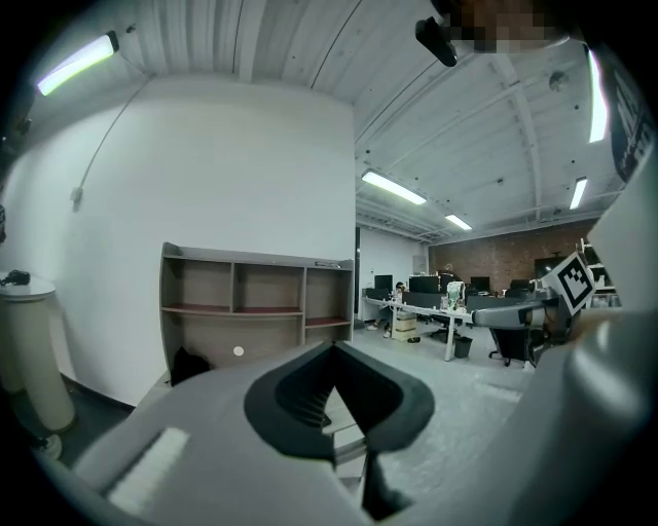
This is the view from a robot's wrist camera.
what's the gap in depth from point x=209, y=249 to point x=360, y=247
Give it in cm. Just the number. 320
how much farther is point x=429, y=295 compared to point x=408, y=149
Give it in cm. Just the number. 61
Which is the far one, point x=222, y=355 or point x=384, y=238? point x=384, y=238
